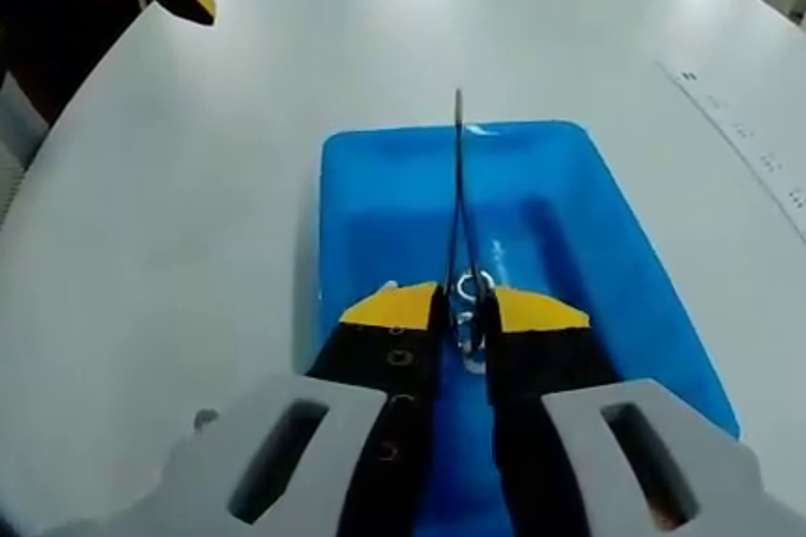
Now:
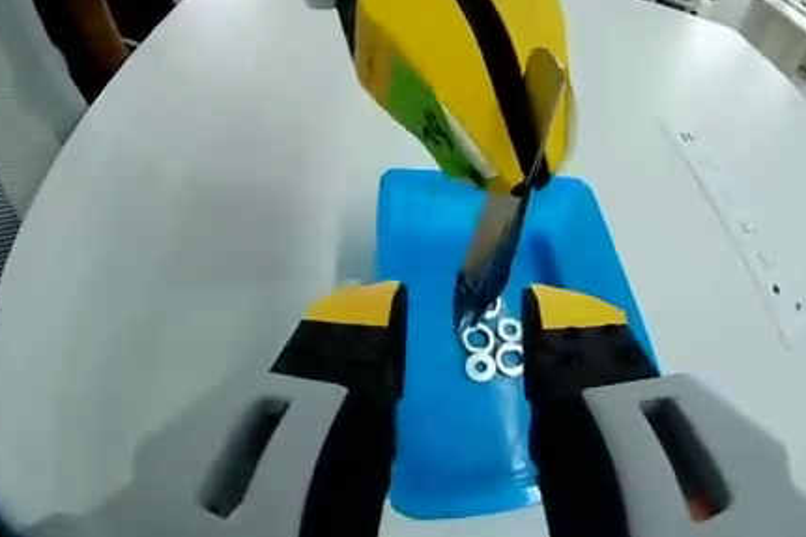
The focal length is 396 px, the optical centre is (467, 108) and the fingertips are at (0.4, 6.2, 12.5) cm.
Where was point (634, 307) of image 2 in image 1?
[656, 265]
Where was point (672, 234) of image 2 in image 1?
[689, 178]
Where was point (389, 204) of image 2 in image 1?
[340, 173]
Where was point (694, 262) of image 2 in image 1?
[720, 206]
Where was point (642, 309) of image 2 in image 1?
[666, 265]
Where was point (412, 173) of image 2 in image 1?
[363, 134]
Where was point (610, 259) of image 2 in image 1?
[621, 210]
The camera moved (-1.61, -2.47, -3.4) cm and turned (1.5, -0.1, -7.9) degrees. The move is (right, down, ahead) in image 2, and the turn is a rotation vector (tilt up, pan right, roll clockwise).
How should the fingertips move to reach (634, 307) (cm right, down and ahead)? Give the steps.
Same point in image 1: (656, 265)
Lens distortion: too large to triangulate
Estimated depth ≈ 16.3 cm
Right of the camera ≈ 8.2 cm
Down from the camera ≈ 9.7 cm
Offset = (right, down, depth) - fingertips = (8.2, 9.7, 16.3) - (0.4, 6.2, 12.5) = (7.8, 3.5, 3.8) cm
If I closed now, would that point be between the fingertips? no
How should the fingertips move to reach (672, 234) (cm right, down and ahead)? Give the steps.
Same point in image 1: (689, 178)
Lens distortion: too large to triangulate
Estimated depth ≈ 27.6 cm
Right of the camera ≈ 16.5 cm
Down from the camera ≈ 10.1 cm
Offset = (right, down, depth) - fingertips = (16.5, 10.1, 27.6) - (0.4, 6.2, 12.5) = (16.1, 3.9, 15.1) cm
If I closed now, would that point be between the fingertips? no
